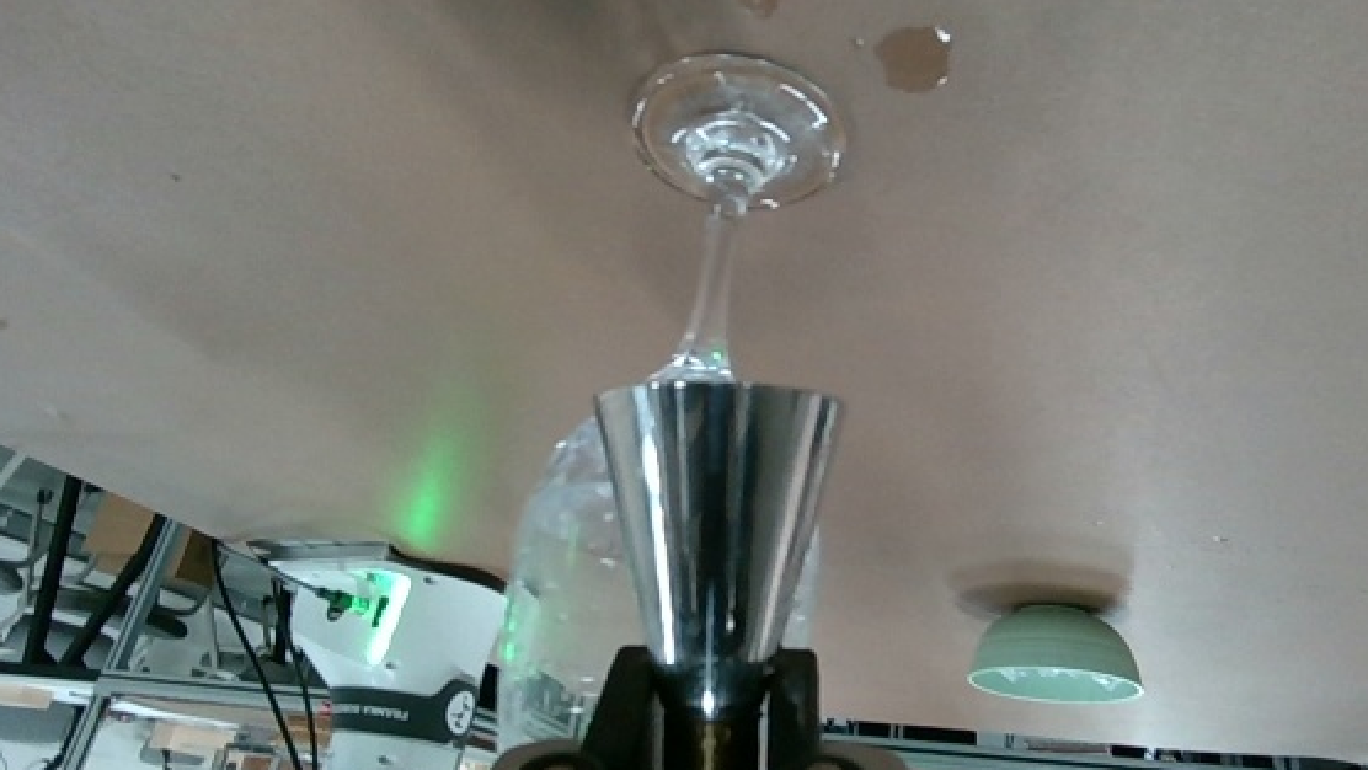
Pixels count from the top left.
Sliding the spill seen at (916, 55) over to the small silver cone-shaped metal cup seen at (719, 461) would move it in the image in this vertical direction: down.
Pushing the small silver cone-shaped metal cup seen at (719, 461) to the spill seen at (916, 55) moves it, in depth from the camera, farther
